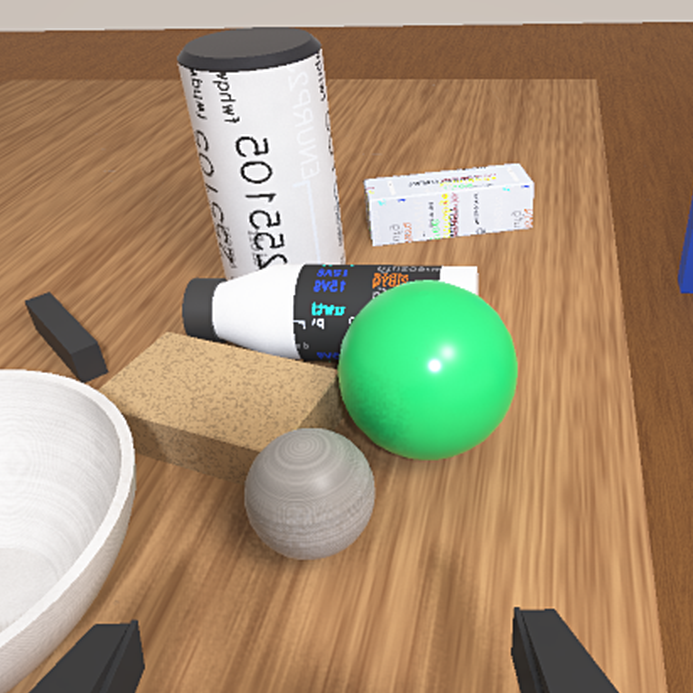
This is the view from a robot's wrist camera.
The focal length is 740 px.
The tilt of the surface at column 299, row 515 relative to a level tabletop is 62 deg.
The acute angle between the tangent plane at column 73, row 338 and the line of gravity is 89 deg.
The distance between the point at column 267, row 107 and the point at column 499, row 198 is 152 mm.
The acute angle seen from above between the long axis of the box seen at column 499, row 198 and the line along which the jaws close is 6 deg.
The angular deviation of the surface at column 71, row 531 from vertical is 44 deg.
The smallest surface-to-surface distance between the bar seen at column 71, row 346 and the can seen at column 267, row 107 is 78 mm.
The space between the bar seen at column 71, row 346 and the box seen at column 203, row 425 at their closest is 31 mm.
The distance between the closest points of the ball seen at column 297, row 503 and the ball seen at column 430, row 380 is 10 mm.
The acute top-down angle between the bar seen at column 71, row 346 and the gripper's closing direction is 52 deg.
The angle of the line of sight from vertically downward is 55 deg.
